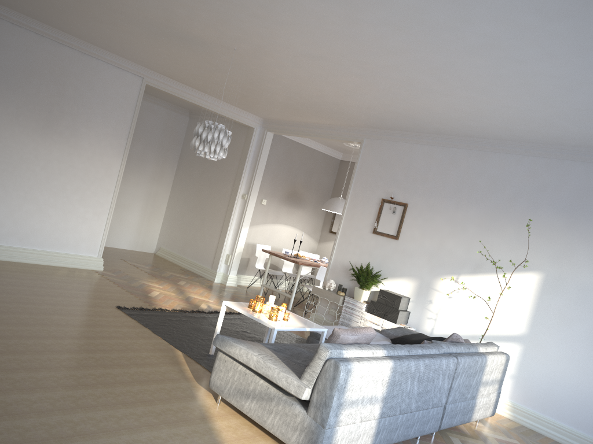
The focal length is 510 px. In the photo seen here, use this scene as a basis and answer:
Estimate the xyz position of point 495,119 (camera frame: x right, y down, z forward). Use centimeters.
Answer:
(188, -105, 485)

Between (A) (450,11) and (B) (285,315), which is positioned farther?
(B) (285,315)

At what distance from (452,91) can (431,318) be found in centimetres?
270

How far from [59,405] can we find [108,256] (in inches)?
214

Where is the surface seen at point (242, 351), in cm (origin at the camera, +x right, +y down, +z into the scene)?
(-35, 80, 339)

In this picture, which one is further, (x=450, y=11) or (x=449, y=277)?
(x=449, y=277)

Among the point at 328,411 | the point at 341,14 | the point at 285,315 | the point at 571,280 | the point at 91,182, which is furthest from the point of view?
the point at 91,182

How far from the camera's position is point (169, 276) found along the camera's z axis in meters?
7.88

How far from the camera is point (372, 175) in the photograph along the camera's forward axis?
680cm

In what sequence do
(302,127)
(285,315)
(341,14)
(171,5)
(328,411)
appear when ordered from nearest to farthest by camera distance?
(328,411), (341,14), (171,5), (285,315), (302,127)

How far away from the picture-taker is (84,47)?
6231 mm

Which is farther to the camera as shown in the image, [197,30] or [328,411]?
[197,30]

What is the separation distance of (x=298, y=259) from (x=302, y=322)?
340 cm

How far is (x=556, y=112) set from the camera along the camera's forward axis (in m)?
4.19

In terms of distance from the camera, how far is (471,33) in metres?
3.15

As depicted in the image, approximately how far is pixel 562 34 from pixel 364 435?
261cm

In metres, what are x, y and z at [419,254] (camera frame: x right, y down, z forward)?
(1.47, 0.29, 6.15)

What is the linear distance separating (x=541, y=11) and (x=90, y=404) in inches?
133

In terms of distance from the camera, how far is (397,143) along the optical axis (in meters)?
6.61

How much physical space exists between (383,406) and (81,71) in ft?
17.6

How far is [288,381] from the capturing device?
10.1 ft

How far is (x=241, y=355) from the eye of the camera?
11.1 ft

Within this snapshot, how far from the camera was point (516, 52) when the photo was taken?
3.24 metres
